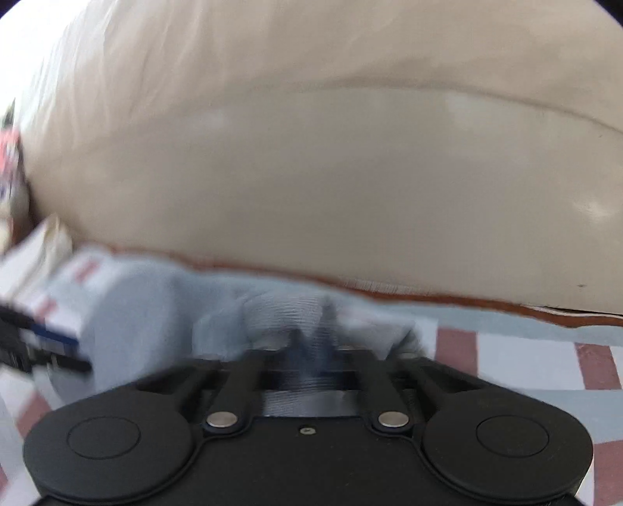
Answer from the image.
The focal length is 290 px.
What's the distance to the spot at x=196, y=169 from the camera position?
38.0 cm

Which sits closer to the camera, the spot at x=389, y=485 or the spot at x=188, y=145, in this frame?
The spot at x=389, y=485

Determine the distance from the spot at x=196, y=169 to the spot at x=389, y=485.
42.5 cm

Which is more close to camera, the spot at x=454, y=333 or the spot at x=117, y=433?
The spot at x=117, y=433

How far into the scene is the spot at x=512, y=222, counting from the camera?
25.5 cm

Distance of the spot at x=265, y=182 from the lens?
35.4 cm

